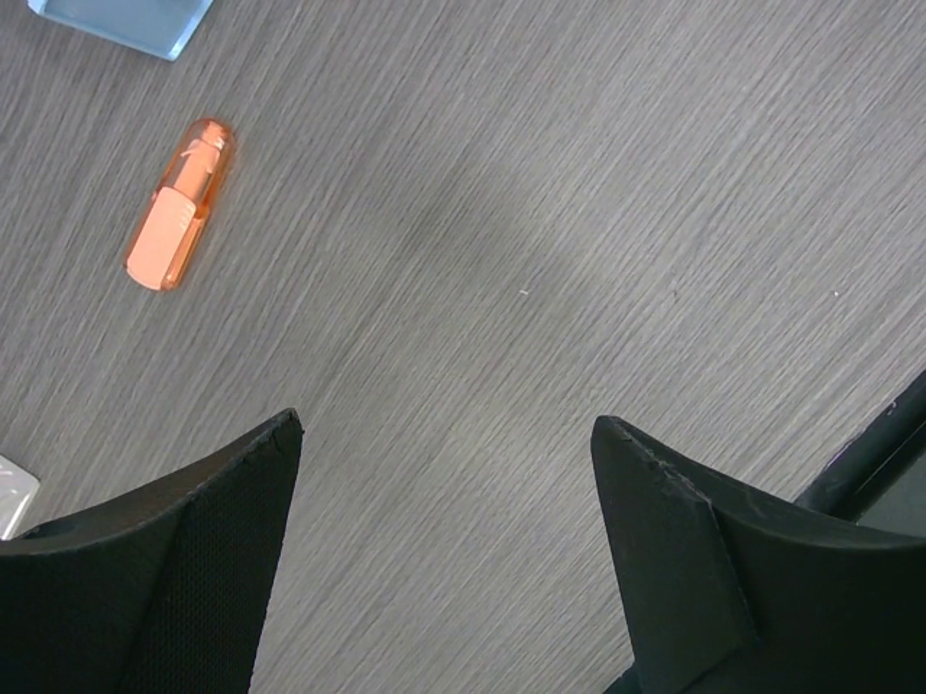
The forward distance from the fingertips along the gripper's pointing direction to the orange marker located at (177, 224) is 133 millimetres.
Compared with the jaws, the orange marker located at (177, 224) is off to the left.
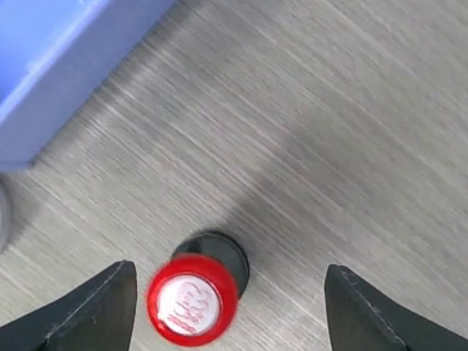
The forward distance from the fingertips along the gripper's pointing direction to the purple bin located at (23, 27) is 152 millimetres.
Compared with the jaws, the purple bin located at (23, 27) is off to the left.
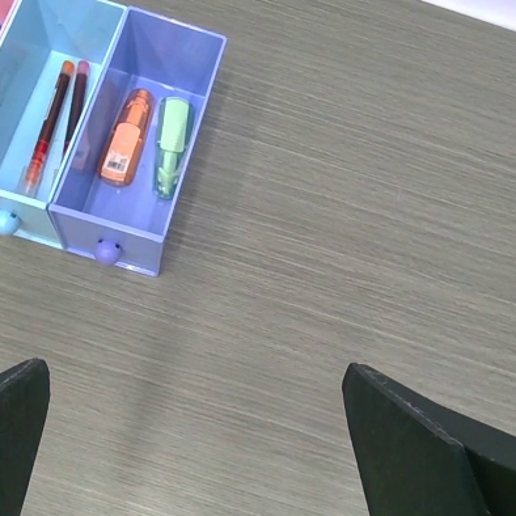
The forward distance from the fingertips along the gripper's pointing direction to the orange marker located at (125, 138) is 276 millimetres.
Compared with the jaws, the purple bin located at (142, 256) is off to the left.
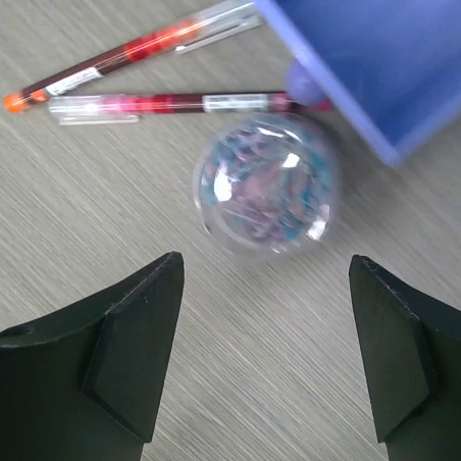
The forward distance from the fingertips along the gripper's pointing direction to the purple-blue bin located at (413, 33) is 92 millimetres.
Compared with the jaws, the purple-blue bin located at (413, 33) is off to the right.
